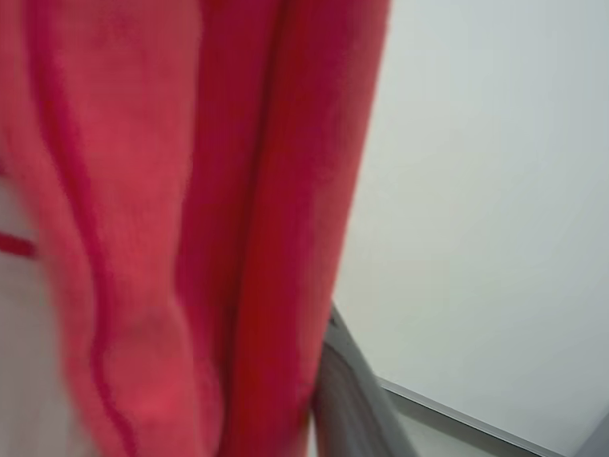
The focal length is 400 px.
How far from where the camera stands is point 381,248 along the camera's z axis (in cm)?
70.5

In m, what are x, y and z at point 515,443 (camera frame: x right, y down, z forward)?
(0.382, 0.389, 0.720)

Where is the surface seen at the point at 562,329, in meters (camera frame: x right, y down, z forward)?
(0.395, 0.156, 0.640)

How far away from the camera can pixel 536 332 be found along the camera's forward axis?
65.4 centimetres

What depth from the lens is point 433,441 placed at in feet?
2.53

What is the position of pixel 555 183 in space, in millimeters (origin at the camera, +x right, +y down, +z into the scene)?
(344, -61, 593)

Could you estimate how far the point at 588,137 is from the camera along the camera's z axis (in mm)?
565

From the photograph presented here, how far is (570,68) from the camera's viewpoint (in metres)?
0.55

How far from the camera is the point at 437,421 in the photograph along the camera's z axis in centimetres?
77.8

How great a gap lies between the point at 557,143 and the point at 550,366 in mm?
349

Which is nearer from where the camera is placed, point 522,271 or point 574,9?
point 574,9

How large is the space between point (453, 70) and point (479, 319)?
38.9 cm

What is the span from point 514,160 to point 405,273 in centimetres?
23.2

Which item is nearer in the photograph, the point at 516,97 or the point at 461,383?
the point at 516,97

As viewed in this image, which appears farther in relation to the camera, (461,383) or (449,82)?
(461,383)

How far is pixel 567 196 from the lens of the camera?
592 millimetres

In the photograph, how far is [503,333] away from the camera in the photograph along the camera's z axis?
672 millimetres

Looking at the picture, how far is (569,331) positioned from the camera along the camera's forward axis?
0.64 m

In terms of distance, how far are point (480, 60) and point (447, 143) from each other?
112 millimetres

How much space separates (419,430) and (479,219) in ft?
1.46

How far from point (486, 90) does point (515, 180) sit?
0.438 feet
